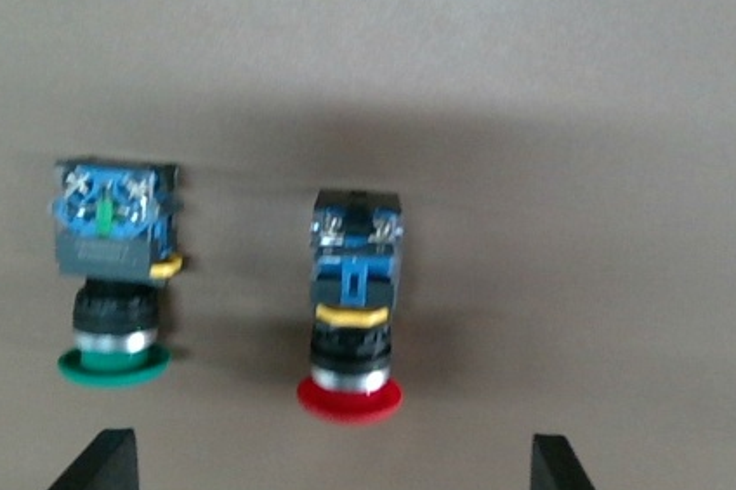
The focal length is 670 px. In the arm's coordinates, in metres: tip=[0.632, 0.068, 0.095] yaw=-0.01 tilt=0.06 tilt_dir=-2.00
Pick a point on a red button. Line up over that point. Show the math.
Red button: at (351, 299)
Where the gripper would land: (355, 348)
Error right in the image ≈ 0.000 m
Error up in the image ≈ 0.019 m
Image right, in the arm's axes = (cos(yaw), sin(yaw)) = (cos(-0.01), sin(-0.01)) = (1.000, -0.010)
Image up, in the arm's axes = (-sin(yaw), cos(yaw)) = (0.010, 1.000)
Move = error right × image right + error up × image up = 0.000 × (1.000, -0.010) + 0.019 × (0.010, 1.000) = (0.000, 0.019) m
Goal = tip + move = (0.632, 0.068) + (0.000, 0.019) = (0.632, 0.087) m
Distance to move = √(0.000² + 0.019²) = 0.019 m
Lined up already (within 0.02 m)? 0.019 < 0.02, so yes
